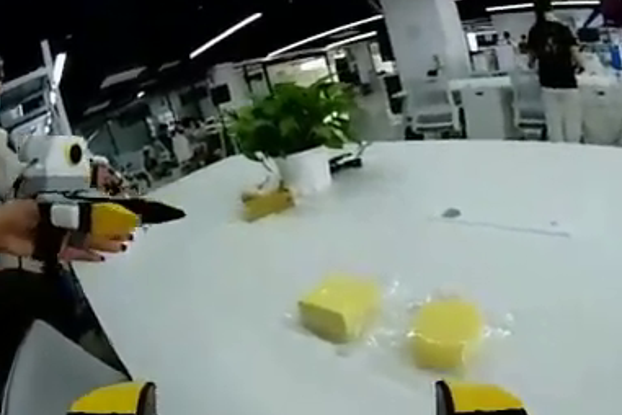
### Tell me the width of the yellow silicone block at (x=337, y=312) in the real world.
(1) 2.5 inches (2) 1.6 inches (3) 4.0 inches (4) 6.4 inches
(3) 4.0 inches

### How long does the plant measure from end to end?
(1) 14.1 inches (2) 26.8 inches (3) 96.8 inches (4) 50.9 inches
(1) 14.1 inches

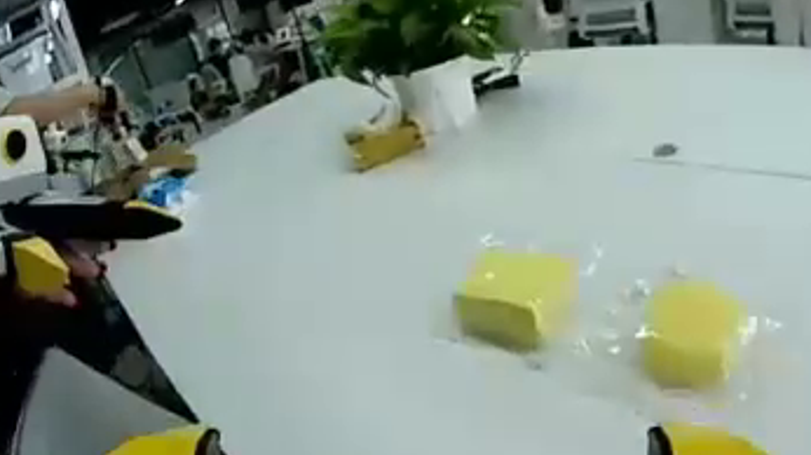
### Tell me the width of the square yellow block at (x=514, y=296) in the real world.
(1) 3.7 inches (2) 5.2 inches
(1) 3.7 inches

